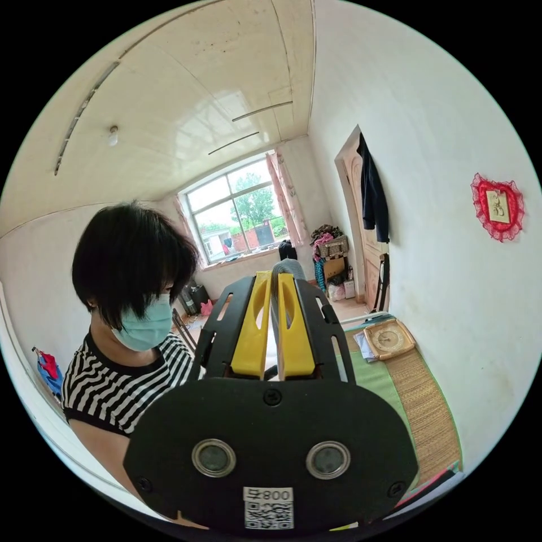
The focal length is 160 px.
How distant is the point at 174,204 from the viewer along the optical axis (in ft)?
11.99

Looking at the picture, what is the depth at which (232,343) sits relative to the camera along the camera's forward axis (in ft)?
0.22

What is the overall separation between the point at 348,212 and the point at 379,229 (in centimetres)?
109.6

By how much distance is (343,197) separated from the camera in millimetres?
2199

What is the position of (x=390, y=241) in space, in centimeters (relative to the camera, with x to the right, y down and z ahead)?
(111.8, -32.4, 124.6)

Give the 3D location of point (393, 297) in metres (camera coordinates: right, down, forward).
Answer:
(1.235, 0.215, 1.336)

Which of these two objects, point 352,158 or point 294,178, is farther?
point 294,178

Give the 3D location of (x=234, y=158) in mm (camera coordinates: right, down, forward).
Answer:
(-924, -2795, 3108)

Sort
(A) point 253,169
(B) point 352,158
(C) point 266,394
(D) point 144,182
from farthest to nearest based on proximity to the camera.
(A) point 253,169, (D) point 144,182, (B) point 352,158, (C) point 266,394

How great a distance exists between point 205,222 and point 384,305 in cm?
438.5

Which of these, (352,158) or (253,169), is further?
(253,169)

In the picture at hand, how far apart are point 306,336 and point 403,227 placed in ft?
4.71

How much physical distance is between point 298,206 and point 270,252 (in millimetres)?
1261

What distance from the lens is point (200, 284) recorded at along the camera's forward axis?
14.289 ft

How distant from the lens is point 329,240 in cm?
266.8

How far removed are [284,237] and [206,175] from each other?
255.6cm

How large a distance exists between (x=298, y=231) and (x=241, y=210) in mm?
1568

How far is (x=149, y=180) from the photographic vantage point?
248.6 centimetres

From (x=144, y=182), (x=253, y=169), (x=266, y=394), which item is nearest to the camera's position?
(x=266, y=394)

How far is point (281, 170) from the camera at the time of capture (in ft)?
9.99

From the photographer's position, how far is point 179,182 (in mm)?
3290

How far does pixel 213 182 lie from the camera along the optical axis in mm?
3621

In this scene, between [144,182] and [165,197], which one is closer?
[144,182]
